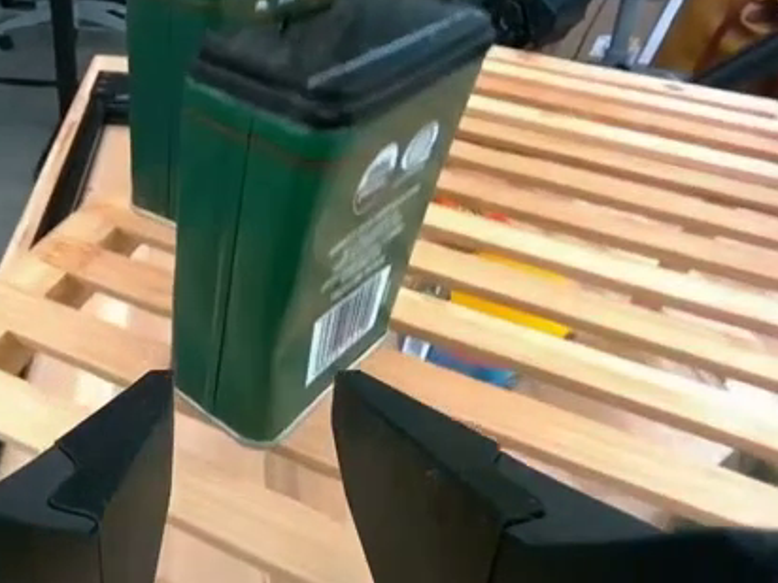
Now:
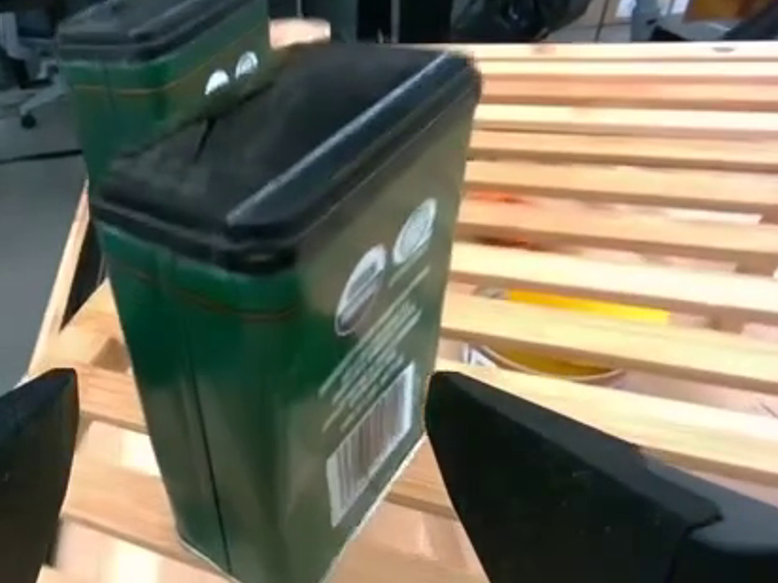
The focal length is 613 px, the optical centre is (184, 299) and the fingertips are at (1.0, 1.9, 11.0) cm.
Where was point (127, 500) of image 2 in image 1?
[124, 352]
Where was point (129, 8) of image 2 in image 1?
out of view
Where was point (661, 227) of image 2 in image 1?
[603, 220]
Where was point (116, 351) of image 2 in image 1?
[120, 239]
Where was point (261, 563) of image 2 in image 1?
[246, 397]
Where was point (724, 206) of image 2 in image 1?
[656, 213]
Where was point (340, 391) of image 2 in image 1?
[339, 263]
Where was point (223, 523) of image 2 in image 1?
[222, 356]
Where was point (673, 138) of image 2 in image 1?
[619, 152]
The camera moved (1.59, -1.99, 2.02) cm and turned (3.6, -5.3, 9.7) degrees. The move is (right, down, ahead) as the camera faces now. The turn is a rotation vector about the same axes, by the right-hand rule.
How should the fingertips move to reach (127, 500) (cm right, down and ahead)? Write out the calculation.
Match in image 1: (124, 352)
Lens distortion: small
Without the rotation = (124, 352) rotated by (-3.6, 5.3, -9.7) degrees = (193, 395)
Parallax in y = 395 − 500 = -105 px
Pixels from centre = 395 − 299 = 96 px
Depth = (focal length × move down − pixels from centre × move ahead) / parallax = (613 × (-1.99) − 96 × 2.02) / (-105) = (-1219.87 − 193.92) / (-105) = -1413.79 / (-105) = 13.5 cm
Right of the camera = (x − centre x) × depth / focal length = (127 − 184) × 13.5 / 613 = -1.3 cm
Down from the camera = (y − centre y) × depth / focal length = (500 − 299) × 13.5 / 613 = 4.4 cm
Offset = (right, down, depth) − fingertips = (-1.3, 4.4, 13.5) − (1.0, 1.9, 11.0) = (-2.3, 2.5, 2.5) cm
Between the fingers? no
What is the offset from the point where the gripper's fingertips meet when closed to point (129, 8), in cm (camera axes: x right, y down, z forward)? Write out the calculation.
Match in image 1: out of view, so can't triangulate
Depth by eye ≈ 14.6 cm
Right of the camera = (x − centre x) × depth / focal length = (129 − 184) × 14.6 / 613 = -1.3 cm
Down from the camera = (y − centre y) × depth / focal length = (8 − 299) × 14.6 / 613 = -6.9 cm
Offset = (right, down, depth) − fingertips = (-1.3, -6.9, 14.6) − (1.0, 1.9, 11.0) = (-2.3, -8.8, 3.6) cm
Between the fingers? no
